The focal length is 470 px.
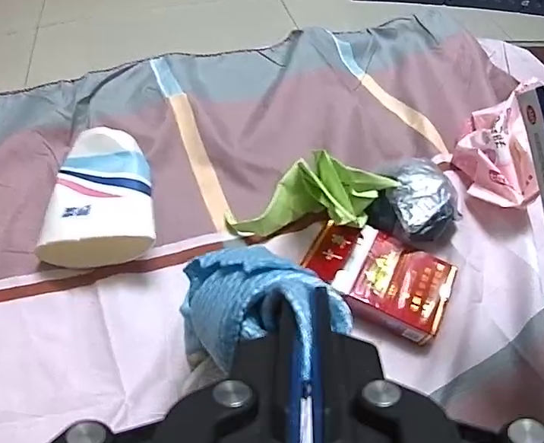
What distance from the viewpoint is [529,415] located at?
0.256 m

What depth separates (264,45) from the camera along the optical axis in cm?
127.3

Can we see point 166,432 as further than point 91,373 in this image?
No

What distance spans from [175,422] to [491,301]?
0.968 ft

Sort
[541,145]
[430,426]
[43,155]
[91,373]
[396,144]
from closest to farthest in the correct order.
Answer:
[430,426] → [541,145] → [91,373] → [43,155] → [396,144]

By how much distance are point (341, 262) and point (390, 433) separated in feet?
0.747

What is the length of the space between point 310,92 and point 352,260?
0.178 m

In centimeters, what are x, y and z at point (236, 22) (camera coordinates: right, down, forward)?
(-11.4, -60.2, 133.4)

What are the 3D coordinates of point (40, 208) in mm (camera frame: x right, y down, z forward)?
(-176, -7, 325)

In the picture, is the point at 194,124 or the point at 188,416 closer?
the point at 188,416

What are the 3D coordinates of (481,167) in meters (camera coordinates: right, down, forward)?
(0.165, -0.041, 0.341)

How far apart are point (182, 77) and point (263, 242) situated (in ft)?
0.599

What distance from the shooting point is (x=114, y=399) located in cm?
25.4

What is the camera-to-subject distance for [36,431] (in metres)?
0.235

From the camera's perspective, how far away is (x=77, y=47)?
3.984 ft

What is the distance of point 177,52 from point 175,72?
899 mm

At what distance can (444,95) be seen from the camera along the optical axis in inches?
16.92

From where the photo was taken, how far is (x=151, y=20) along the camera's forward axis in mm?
1312

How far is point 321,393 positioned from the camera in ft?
0.267

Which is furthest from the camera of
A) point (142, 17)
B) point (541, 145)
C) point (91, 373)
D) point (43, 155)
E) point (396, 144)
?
point (142, 17)

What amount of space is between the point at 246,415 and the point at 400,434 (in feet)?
0.084

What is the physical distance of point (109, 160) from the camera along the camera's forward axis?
304mm

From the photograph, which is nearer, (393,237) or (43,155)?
(393,237)
